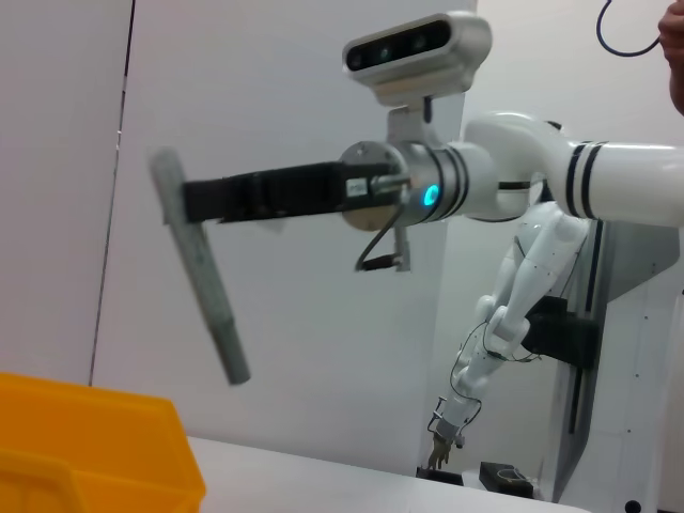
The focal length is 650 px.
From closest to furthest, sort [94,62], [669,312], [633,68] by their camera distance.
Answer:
[94,62]
[669,312]
[633,68]

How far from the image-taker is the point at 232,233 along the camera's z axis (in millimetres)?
767

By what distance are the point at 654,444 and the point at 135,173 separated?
1.695m

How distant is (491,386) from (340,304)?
1749 mm

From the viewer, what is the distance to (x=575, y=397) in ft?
6.272

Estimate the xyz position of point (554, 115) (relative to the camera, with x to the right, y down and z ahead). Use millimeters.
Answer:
(756, -494, 2260)

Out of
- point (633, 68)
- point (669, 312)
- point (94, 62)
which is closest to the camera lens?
point (94, 62)

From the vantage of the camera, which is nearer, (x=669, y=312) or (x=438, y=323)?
(x=669, y=312)

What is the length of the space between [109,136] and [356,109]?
29.0 cm

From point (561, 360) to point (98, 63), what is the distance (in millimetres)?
1576

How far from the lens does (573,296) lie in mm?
1954

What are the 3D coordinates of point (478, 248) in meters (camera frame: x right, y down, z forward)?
(0.518, -0.038, 2.350)

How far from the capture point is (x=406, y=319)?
0.744 m

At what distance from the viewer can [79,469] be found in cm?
47.8

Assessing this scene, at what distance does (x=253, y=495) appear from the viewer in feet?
2.048

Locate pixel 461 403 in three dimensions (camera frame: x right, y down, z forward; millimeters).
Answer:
(364, 417, 1881)

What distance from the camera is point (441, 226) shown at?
2.407 ft

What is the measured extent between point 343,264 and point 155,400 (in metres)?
0.324

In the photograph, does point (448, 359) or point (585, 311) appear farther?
point (448, 359)

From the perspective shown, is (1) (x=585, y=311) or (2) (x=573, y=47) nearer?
(1) (x=585, y=311)

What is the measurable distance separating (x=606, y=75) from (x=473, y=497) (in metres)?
1.931

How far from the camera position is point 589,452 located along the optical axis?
74.19 inches

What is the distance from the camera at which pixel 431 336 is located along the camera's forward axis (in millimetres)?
739
